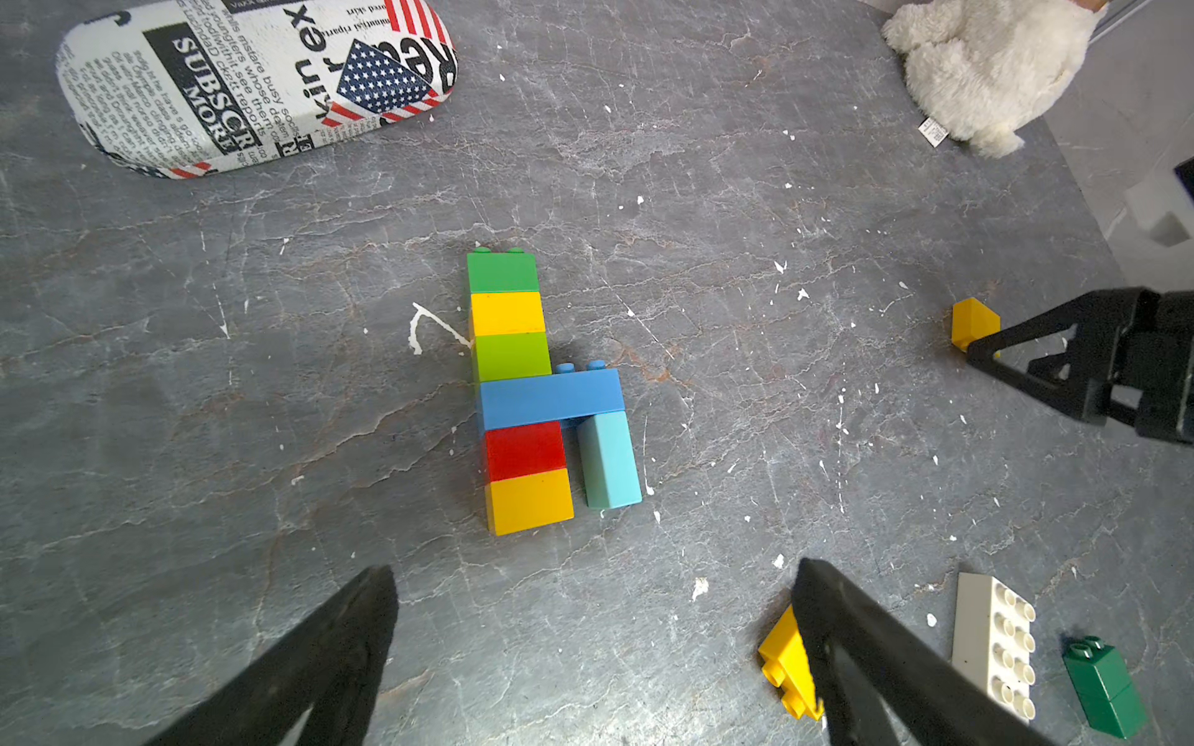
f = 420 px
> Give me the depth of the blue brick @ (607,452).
0.184 m.
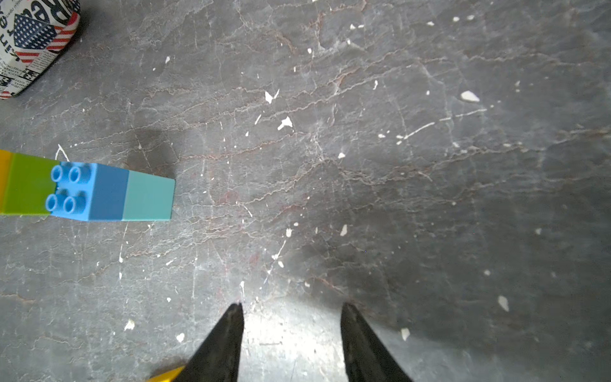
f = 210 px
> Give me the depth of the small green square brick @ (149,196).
0.155 m.
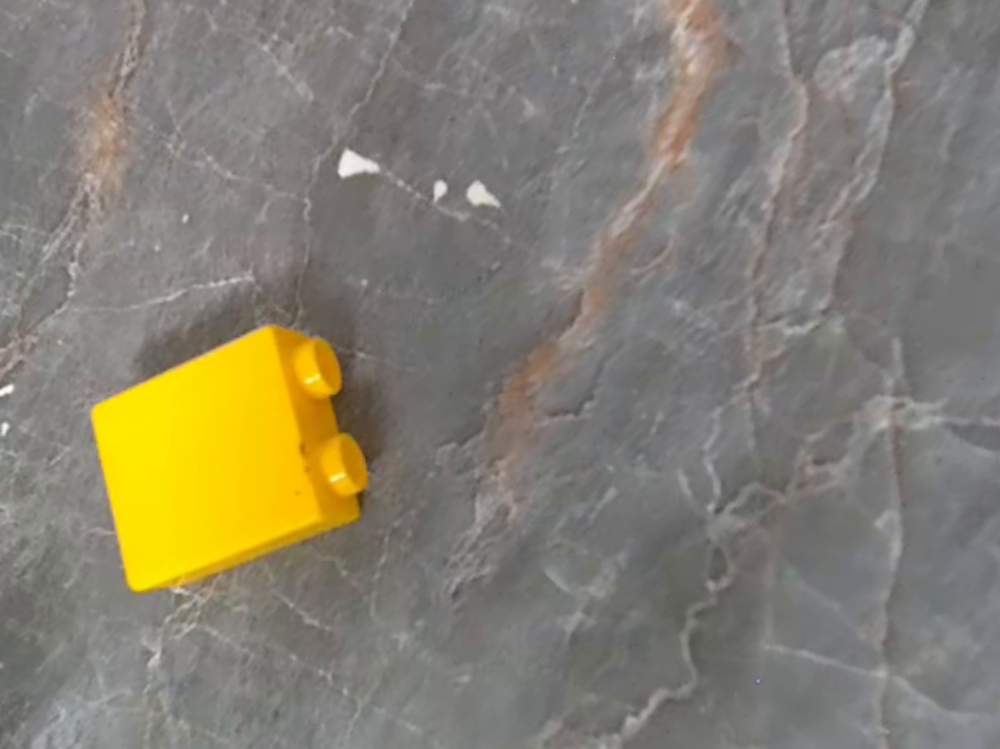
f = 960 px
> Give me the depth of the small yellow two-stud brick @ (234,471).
0.159 m.
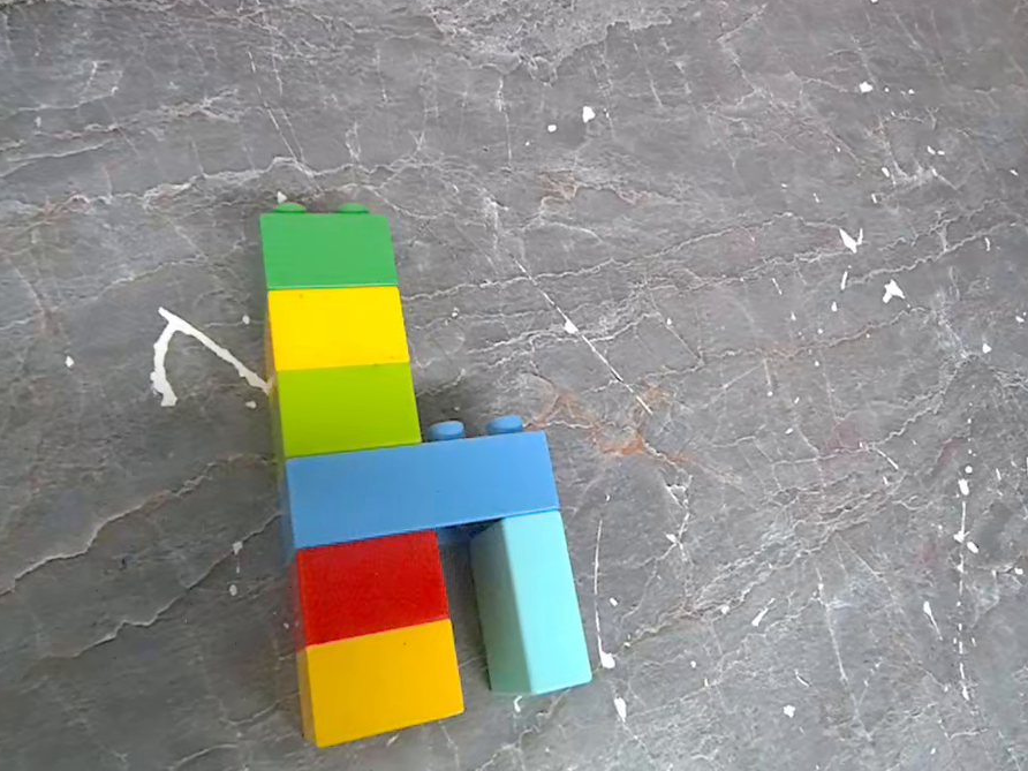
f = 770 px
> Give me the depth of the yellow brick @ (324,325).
0.183 m.
